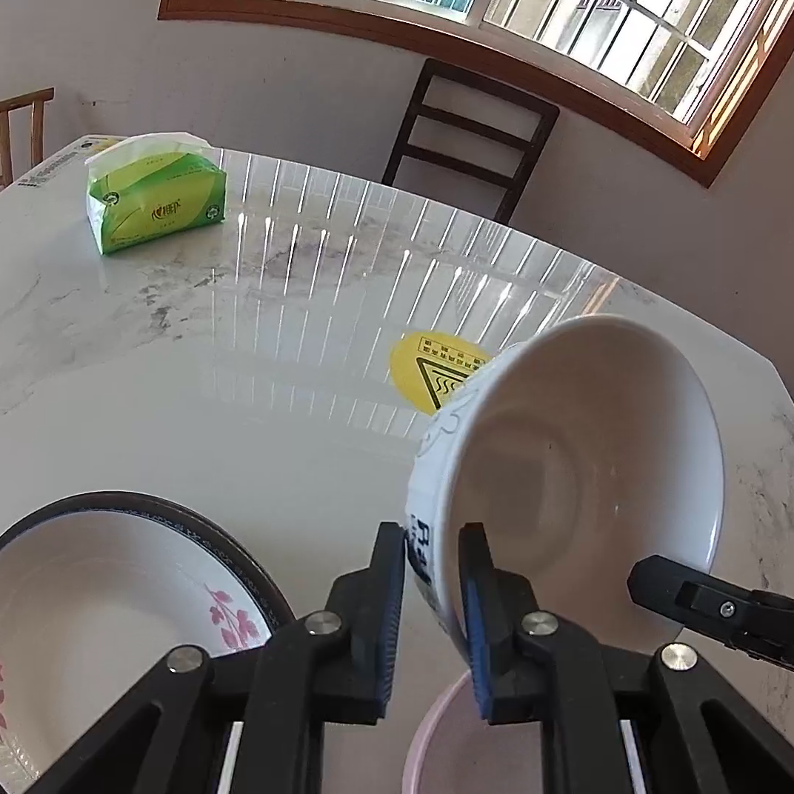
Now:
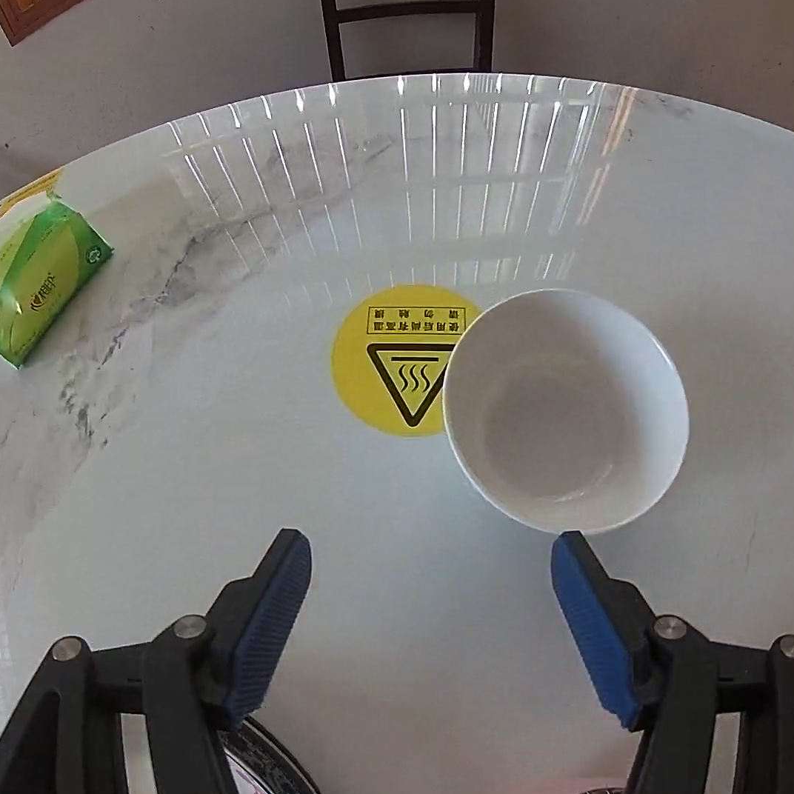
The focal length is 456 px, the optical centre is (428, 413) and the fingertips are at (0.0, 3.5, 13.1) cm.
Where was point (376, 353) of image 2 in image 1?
[422, 364]
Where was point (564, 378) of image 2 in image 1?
[565, 426]
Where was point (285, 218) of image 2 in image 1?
[371, 262]
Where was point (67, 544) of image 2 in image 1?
[97, 397]
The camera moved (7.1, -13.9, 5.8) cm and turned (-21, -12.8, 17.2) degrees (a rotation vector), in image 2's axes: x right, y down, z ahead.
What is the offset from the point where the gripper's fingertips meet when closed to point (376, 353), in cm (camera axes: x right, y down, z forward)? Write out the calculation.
Match in image 1: (422, 364)
Lens distortion: small
With the camera's turn undone = (422, 364) rotated by (21, 12.8, -17.2) degrees = (486, 167)
Shift in y = 167 - 353 = -186 px
Pixels from centre = 167 - 413 = -246 px
Depth = (focal length * move down - pixels from centre * move ahead) / shift = (456 * (-13.9) - (-246) * 5.8) / (-186) = (-6338.4 - (-1426.8)) / (-186) = -4911.6 / (-186) = 26.4 cm
Right of the camera = (x - centre x) * depth / focal length = (376 - 428) * 26.4 / 456 = -3.0 cm
Down from the camera = (y - centre y) * depth / focal length = (353 - 413) * 26.4 / 456 = -3.5 cm
From the fingertips = (right, down, depth) - fingertips = (-3.0, -3.5, 26.4) - (0.0, 3.5, 13.1) = (-3.0, -7.0, 13.3) cm
Is that point where the fingertips would close? no
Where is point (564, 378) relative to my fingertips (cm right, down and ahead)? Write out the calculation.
Match in image 1: (565, 426)
Lens distortion: small
With the camera's turn undone = (565, 426) rotated by (21, 12.8, -17.2) degrees = (672, 178)
Shift in y = 178 - 378 = -200 px
Pixels from centre = 178 - 413 = -235 px
Depth = (focal length * move down - pixels from centre * move ahead) / shift = (456 * (-13.9) - (-235) * 5.8) / (-200) = (-6338.4 - (-1363)) / (-200) = -4975.4 / (-200) = 24.9 cm
Right of the camera: about 7.6 cm
Down from the camera: about -2.0 cm
From the fingertips = (right, down, depth) - fingertips = (7.6, -2.0, 24.9) - (0.0, 3.5, 13.1) = (7.6, -5.5, 11.8) cm
Is that point where the fingertips would close? no
